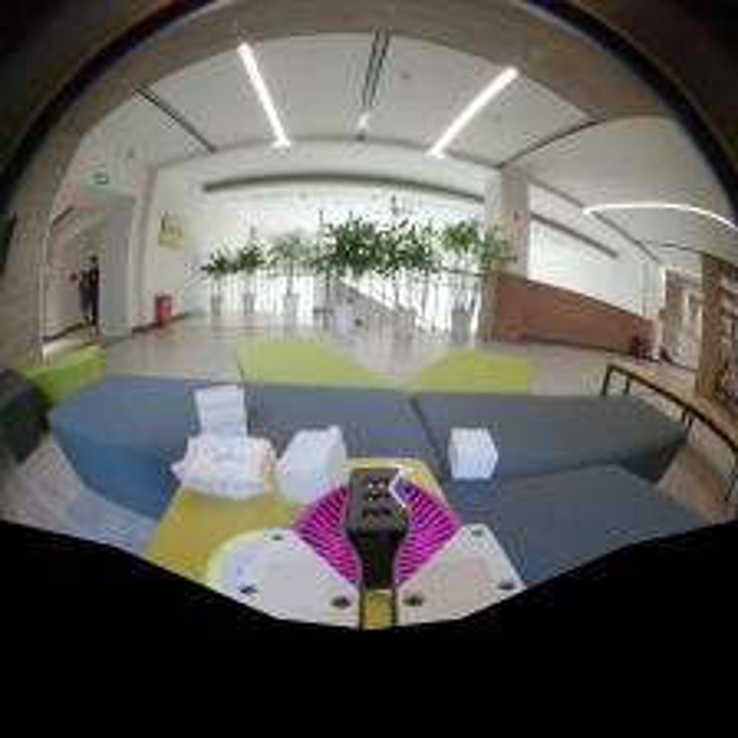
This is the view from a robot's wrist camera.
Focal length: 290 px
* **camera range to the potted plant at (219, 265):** 539.0cm
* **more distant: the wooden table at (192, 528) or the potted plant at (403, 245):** the potted plant
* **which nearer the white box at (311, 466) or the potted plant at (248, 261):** the white box
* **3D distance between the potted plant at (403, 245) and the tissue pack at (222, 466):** 403.2cm
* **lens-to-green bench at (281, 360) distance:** 123.9cm
